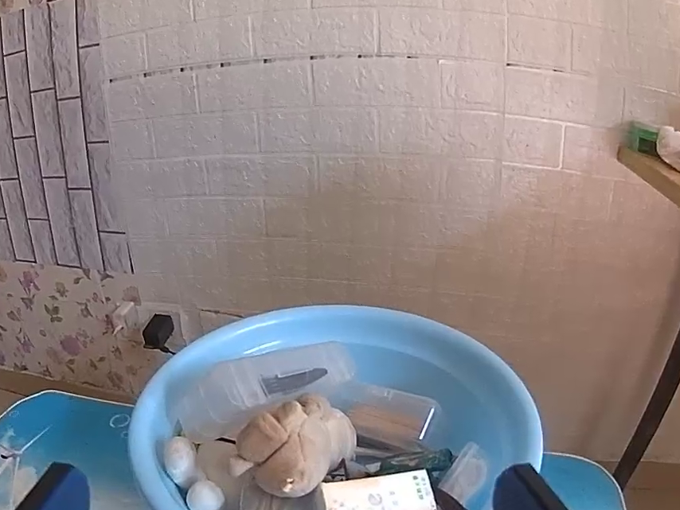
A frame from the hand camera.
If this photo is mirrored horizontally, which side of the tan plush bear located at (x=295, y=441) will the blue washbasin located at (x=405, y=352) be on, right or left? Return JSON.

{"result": "left"}

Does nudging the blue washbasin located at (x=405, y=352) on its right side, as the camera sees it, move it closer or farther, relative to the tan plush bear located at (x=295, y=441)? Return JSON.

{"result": "closer"}

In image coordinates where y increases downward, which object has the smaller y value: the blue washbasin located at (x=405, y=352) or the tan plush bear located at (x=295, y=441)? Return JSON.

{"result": "the blue washbasin"}

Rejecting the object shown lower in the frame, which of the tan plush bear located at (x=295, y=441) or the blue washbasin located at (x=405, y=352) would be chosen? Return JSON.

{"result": "the blue washbasin"}

